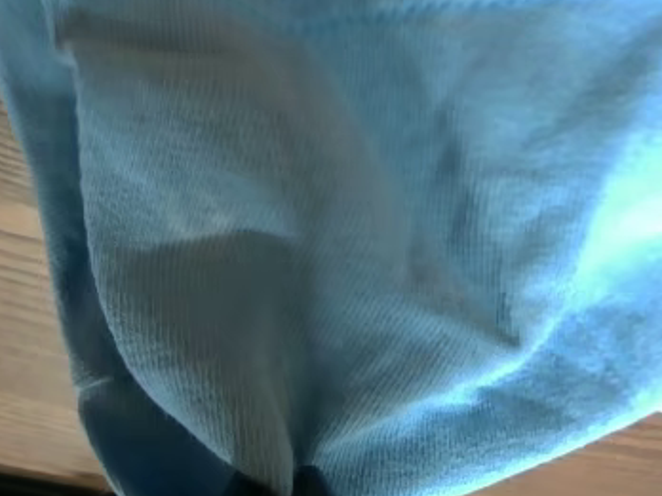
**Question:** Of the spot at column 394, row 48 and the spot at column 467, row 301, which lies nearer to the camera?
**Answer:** spot at column 394, row 48

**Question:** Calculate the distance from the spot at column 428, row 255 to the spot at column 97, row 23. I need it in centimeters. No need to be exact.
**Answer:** 10

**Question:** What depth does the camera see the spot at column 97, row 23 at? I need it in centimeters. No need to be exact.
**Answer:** 13

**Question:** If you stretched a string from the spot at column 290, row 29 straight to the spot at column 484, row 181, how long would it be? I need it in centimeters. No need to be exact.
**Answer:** 6

